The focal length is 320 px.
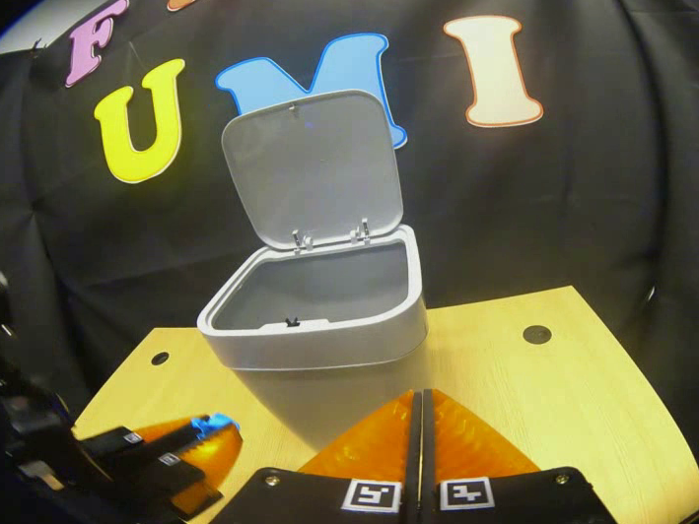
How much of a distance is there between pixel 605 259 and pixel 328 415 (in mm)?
691

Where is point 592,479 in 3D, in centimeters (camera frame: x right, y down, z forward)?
(25.8, 30.2, 20.1)

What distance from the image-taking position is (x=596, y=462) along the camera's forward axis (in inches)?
8.61

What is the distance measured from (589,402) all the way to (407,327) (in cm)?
34.5

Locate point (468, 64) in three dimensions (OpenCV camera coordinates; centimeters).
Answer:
(20.0, -43.8, 46.7)

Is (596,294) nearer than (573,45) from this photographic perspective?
No

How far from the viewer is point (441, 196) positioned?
1.982 feet

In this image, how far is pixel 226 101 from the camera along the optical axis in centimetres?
54.2

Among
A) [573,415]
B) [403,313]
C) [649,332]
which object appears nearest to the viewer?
[403,313]

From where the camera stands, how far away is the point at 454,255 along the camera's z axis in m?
0.652

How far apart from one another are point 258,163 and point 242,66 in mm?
383

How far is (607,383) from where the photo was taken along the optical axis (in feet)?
1.054

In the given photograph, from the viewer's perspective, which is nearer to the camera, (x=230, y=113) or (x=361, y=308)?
(x=361, y=308)

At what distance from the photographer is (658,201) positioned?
0.439 m

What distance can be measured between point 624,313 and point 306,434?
80.0cm

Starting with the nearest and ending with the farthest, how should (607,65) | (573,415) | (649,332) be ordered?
(573,415) → (607,65) → (649,332)

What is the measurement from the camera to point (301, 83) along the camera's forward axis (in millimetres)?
517

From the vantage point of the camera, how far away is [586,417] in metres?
0.290

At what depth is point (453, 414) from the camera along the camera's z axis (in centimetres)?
11.3

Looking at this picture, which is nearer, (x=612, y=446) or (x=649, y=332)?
(x=612, y=446)

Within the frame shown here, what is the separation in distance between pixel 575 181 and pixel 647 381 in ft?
1.571

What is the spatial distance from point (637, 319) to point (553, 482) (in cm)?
85.6

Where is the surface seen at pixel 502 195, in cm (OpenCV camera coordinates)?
(30.7, -15.8, 58.0)
